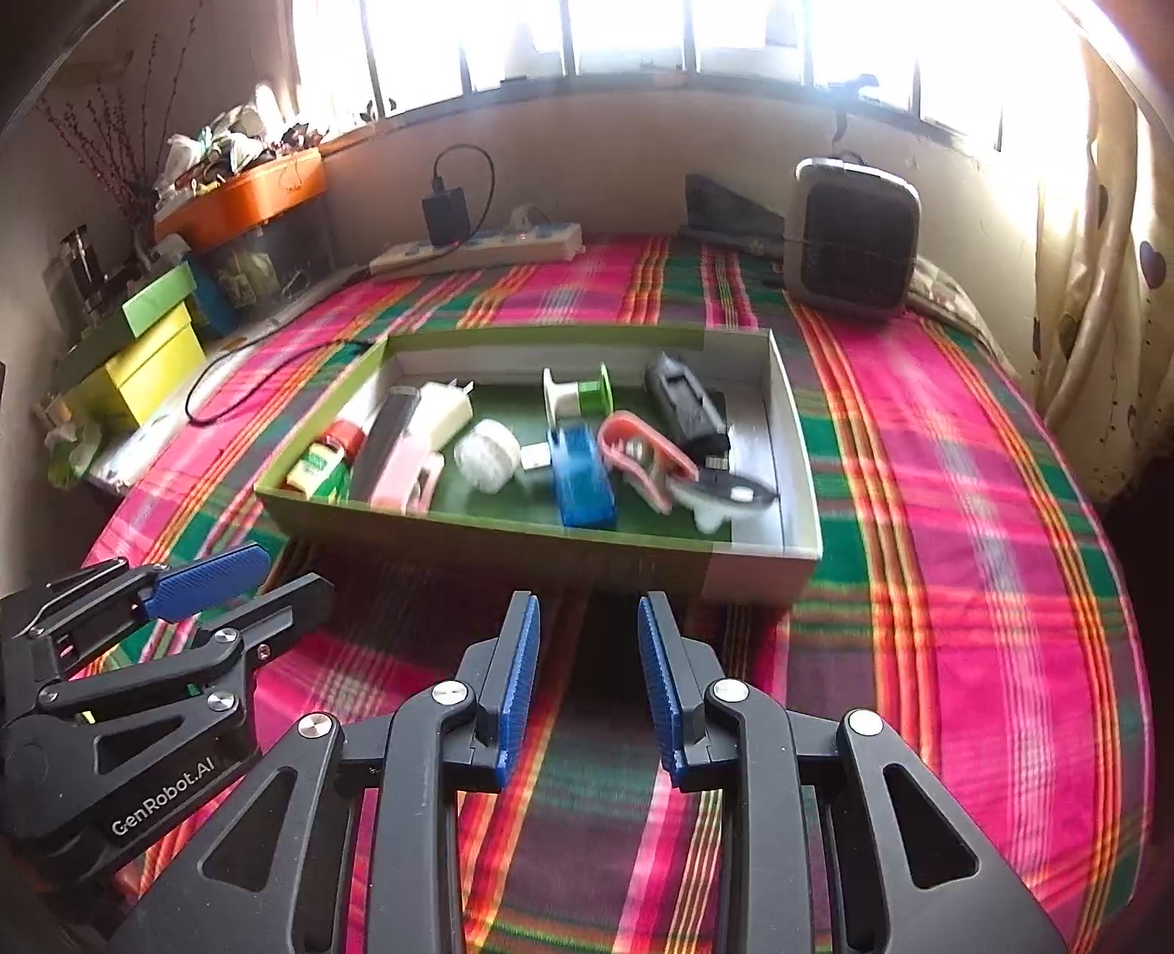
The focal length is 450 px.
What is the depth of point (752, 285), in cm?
36.6
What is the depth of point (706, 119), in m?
0.36
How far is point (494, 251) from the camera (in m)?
0.43
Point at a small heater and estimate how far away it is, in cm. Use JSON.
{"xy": [853, 220], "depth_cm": 25.8}
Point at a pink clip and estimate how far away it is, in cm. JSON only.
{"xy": [633, 448], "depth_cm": 20.2}
